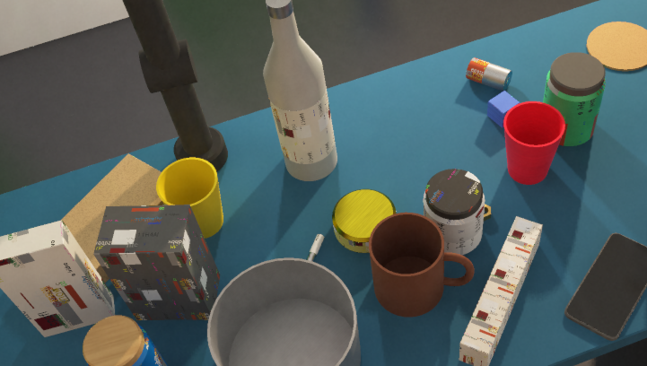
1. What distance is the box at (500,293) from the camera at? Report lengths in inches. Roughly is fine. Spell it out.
Thirty-seven inches
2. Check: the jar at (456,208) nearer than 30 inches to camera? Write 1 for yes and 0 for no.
0
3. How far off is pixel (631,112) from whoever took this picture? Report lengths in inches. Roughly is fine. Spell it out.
Forty-five inches
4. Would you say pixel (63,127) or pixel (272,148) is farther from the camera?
Pixel (63,127)
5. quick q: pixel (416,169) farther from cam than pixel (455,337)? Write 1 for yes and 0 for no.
1
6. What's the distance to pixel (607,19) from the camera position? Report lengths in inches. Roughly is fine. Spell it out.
Fifty inches
